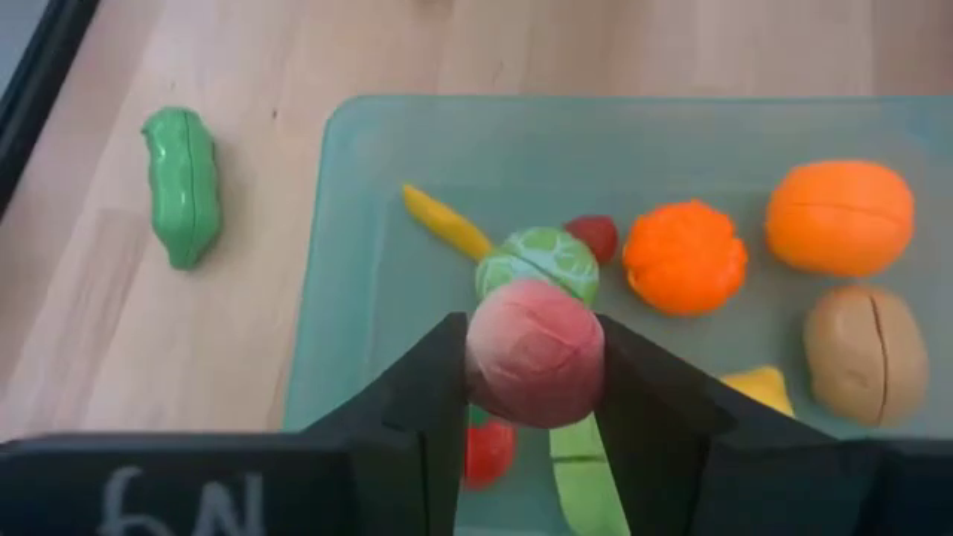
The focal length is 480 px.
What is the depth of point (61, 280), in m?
0.259
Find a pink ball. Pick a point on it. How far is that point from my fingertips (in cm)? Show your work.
Where the fingertips would meet: pixel (521, 346), depth: about 10.9 cm
Pink ball: pixel (533, 335), depth: about 8.9 cm
Ahead = object depth - fingertip depth = 8.9 - 10.9 = -2.0 cm
Right of the fingertips: about 0.0 cm
Down from the fingertips: about -0.5 cm
Total distance = sqrt(ahead^2 + right^2 + down^2) = sqrt((-2.0)^2 + 0.0^2 + (-0.5)^2) = 2.1 cm
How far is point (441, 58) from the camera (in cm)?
28.4
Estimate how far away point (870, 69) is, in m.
0.265
